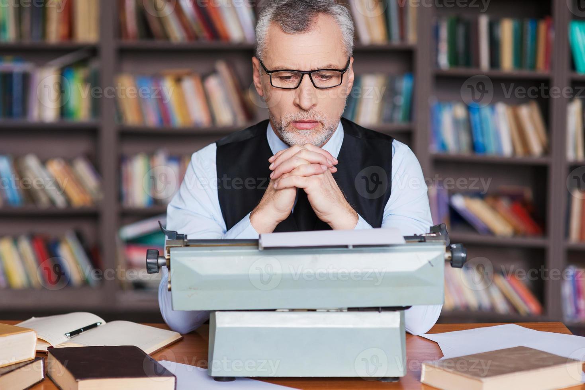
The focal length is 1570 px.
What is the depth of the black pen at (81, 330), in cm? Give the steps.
Opposite edges: (65, 336), (101, 322)
Real size parallel to the image plane: about 6.1 cm
Size in the image = sqrt((101 - 65)^2 + (336 - 322)^2) = 39 px
Distance from the camera = focal length * real size / size in the image = 1570 * 6.1 / 39 = 245.6 cm
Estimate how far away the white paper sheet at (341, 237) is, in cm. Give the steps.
Opposite edges: (259, 240), (403, 236)
Real size parallel to the image plane: about 20.2 cm
Size in the image = sqrt((403 - 259)^2 + (240 - 236)^2) = 144 px
Distance from the camera = focal length * real size / size in the image = 1570 * 20.2 / 144 = 220.2 cm
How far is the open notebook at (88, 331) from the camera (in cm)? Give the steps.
Opposite edges: (23, 327), (177, 332)
Real size parallel to the image plane: about 24.0 cm
Size in the image = sqrt((177 - 23)^2 + (332 - 327)^2) = 154 px
Distance from the camera = focal length * real size / size in the image = 1570 * 24.0 / 154 = 244.7 cm
